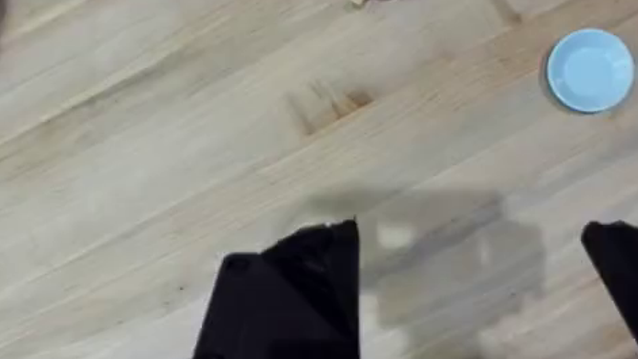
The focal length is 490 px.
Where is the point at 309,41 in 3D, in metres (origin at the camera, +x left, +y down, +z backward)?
(0.008, -0.136, -0.495)

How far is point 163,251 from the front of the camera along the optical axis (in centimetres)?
49.3

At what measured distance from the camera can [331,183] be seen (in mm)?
479

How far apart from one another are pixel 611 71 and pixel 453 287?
25.5 cm

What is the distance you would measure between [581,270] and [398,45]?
0.277 meters

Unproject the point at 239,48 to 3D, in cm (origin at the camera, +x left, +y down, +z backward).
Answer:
(7.8, -13.0, -50.3)

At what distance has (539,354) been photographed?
44.0cm

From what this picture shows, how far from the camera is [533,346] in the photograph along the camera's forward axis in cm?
44.1

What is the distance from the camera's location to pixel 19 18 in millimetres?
535

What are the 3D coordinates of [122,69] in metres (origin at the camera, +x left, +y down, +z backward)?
(0.195, -0.109, -0.516)

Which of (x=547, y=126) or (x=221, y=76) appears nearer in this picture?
(x=547, y=126)

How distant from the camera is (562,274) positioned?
0.444m

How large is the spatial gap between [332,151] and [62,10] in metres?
0.311

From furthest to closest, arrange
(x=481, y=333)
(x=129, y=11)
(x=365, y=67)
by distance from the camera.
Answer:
(x=129, y=11) > (x=365, y=67) > (x=481, y=333)

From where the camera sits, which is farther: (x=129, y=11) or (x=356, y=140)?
(x=129, y=11)

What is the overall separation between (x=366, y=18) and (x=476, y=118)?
0.146 m

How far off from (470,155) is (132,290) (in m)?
0.353

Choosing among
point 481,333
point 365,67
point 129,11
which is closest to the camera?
point 481,333

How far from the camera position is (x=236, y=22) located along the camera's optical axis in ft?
1.660

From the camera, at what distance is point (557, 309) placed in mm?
441

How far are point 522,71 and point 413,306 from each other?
0.818 ft

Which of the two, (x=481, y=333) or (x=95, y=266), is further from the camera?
(x=95, y=266)

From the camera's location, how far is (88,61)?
52.1 cm
